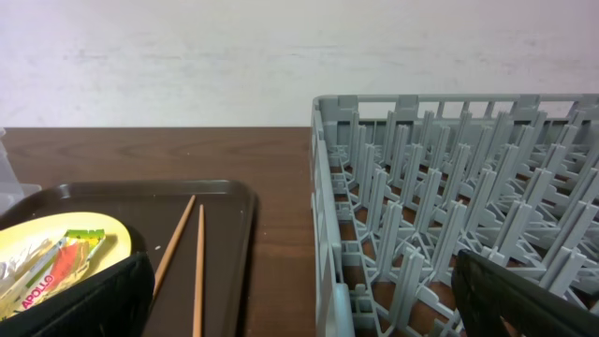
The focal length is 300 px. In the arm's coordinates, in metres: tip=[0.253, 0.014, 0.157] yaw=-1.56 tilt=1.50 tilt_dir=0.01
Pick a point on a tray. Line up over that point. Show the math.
Tray: pixel (234, 202)
Going straight down, the gripper lands: below the image
Error right in the image ≈ -0.087 m
Error up in the image ≈ 0.259 m
Image right, in the arm's axes = (cos(yaw), sin(yaw)) = (cos(-1.56), sin(-1.56)) = (0.011, -1.000)
Image up, in the arm's axes = (-sin(yaw), cos(yaw)) = (1.000, 0.011)
Move = error right × image right + error up × image up = -0.087 × (0.011, -1.000) + 0.259 × (1.000, 0.011) = (0.258, 0.090) m
Goal = tip + move = (0.253, 0.014) + (0.258, 0.090) = (0.511, 0.104) m
Distance to move = √(0.258² + 0.090²) = 0.273 m
Lined up already (within 0.02 m)? 0.273 ≥ 0.02, so no
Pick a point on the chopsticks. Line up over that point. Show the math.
Chopsticks: pixel (199, 255)
Going straight down, the gripper lands: below the image
Error right in the image ≈ -0.106 m
Error up in the image ≈ 0.165 m
Image right, in the arm's axes = (cos(yaw), sin(yaw)) = (cos(-1.56), sin(-1.56)) = (0.011, -1.000)
Image up, in the arm's axes = (-sin(yaw), cos(yaw)) = (1.000, 0.011)
Move = error right × image right + error up × image up = -0.106 × (0.011, -1.000) + 0.165 × (1.000, 0.011) = (0.164, 0.108) m
Goal = tip + move = (0.253, 0.014) + (0.164, 0.108) = (0.417, 0.122) m
Distance to move = √(0.164² + 0.108²) = 0.196 m
Lined up already (within 0.02 m)? 0.196 ≥ 0.02, so no
